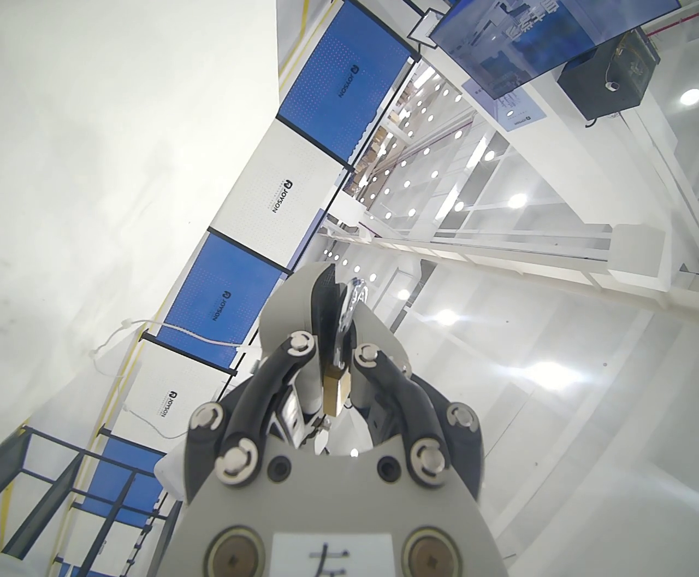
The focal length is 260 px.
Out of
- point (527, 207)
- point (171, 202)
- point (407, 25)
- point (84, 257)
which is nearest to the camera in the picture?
point (84, 257)

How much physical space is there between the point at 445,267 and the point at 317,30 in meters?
4.31

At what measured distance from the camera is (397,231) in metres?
6.11

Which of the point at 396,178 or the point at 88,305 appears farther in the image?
the point at 396,178

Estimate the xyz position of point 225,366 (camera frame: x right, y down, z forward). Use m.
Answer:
(-1.531, 1.043, 3.469)

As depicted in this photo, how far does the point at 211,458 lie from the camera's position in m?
0.06

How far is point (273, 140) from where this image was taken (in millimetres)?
2953

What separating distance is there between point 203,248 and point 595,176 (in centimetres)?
443.7

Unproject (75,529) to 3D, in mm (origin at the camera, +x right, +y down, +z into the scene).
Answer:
(-4160, 3784, 3501)

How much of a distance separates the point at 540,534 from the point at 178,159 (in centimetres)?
486.6

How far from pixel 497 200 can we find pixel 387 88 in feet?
9.02

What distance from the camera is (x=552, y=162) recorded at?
2842 mm

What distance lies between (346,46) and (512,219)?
345.7cm

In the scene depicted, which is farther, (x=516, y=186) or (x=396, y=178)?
(x=396, y=178)

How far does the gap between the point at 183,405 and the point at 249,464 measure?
4341 millimetres

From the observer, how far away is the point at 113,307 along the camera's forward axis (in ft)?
1.22

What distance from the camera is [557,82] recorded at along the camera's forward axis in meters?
2.20

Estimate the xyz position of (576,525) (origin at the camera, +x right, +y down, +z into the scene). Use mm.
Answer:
(2719, 2715, 2620)

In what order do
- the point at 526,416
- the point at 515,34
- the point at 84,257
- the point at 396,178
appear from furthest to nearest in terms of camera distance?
1. the point at 396,178
2. the point at 526,416
3. the point at 515,34
4. the point at 84,257

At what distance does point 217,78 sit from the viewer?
0.27 m

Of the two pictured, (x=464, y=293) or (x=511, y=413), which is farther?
(x=464, y=293)

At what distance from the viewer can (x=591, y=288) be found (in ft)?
10.62

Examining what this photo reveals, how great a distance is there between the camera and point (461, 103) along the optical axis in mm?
4481
